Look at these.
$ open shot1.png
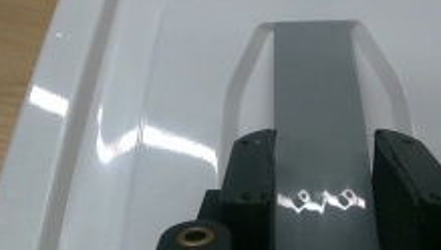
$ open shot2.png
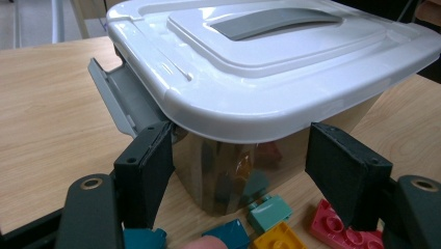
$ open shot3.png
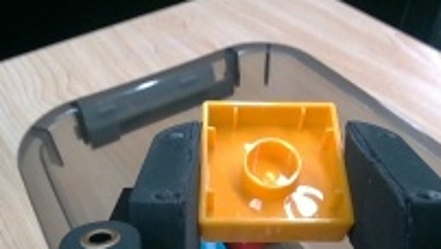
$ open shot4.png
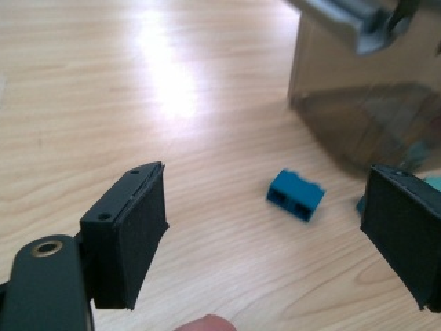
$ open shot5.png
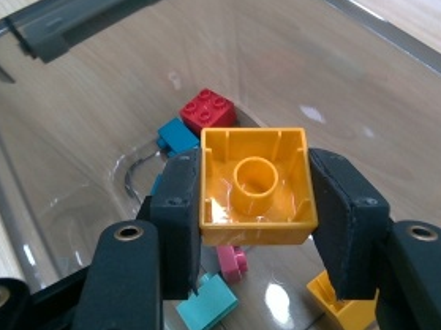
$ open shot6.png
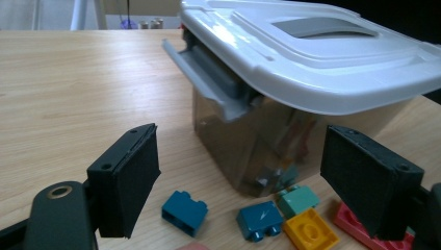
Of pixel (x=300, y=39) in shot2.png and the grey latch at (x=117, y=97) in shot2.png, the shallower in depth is the grey latch at (x=117, y=97) in shot2.png.
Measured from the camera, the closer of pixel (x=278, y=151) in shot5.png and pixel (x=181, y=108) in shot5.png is pixel (x=278, y=151) in shot5.png.
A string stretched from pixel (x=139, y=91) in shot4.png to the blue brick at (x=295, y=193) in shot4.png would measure 172 millimetres.
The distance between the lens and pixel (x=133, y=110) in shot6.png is 273 millimetres.
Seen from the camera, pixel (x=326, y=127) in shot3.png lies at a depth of 122 millimetres.
